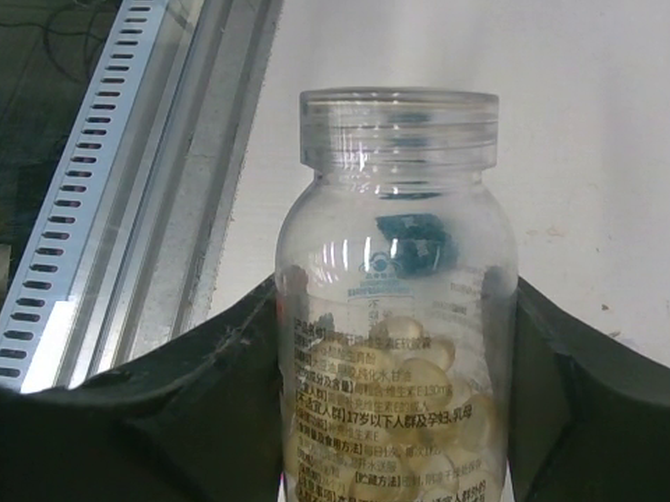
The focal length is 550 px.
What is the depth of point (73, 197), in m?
0.355
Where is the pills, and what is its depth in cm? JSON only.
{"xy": [415, 434], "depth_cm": 9.7}
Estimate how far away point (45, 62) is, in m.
1.151
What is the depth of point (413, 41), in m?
0.392
